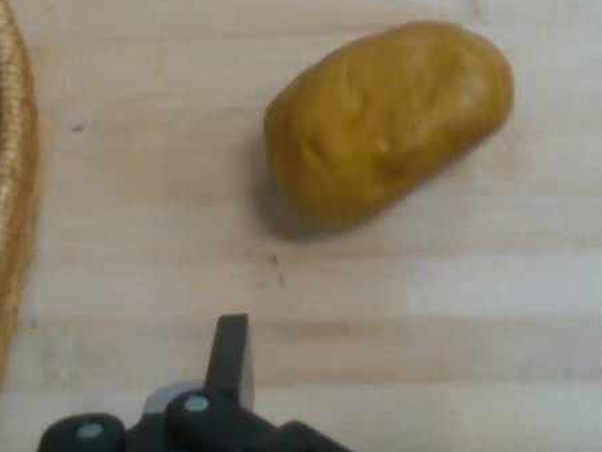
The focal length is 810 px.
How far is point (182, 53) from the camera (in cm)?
33.5
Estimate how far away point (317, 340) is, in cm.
30.2
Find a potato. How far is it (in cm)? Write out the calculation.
Location: (388, 118)
Endpoints: (276, 187), (488, 41)
Apparent span = sqrt((488 - 276)^2 + (187 - 41)^2) = 257 px
True span: about 8.9 cm
Depth = focal length * true span / apparent span = 810 * 8.9 / 257 = 28.1 cm
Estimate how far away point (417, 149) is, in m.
0.27
